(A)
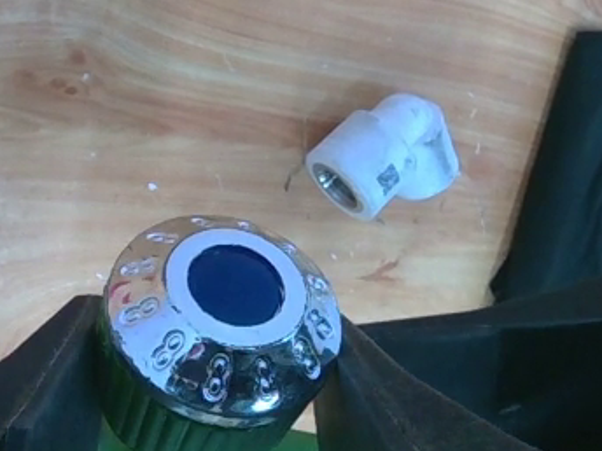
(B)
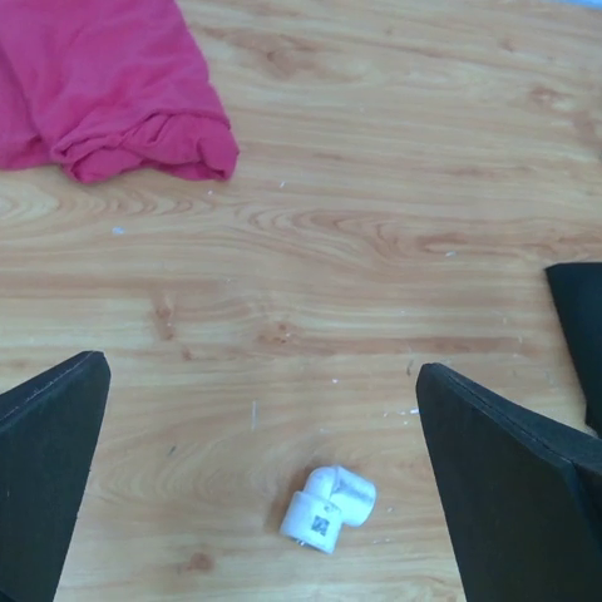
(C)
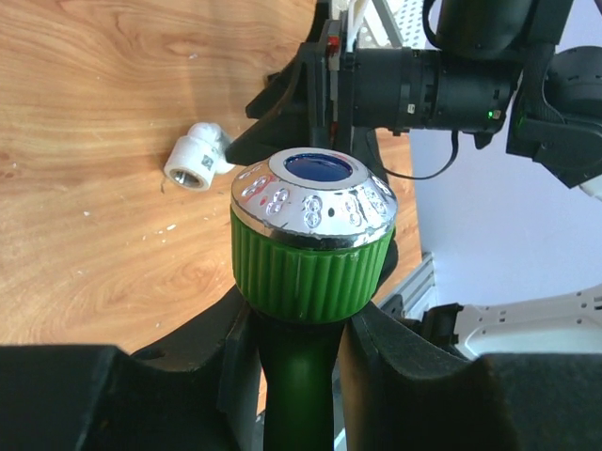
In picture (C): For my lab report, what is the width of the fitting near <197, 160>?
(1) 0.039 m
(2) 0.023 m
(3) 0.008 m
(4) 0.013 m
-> 1
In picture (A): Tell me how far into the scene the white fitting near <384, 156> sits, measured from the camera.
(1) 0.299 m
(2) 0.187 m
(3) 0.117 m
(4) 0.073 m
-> 1
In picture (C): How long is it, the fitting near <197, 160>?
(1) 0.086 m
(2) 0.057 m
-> 2
